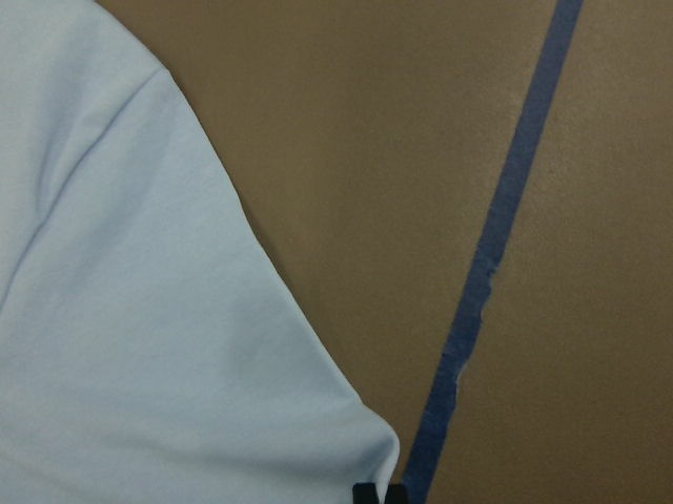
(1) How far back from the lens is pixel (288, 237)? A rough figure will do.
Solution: About 8 inches
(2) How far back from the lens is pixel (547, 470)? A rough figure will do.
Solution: About 7 inches
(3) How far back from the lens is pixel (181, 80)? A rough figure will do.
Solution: About 9 inches
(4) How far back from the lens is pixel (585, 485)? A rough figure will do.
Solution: About 6 inches
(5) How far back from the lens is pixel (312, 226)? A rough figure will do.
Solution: About 8 inches
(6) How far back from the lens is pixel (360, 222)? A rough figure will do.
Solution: About 8 inches
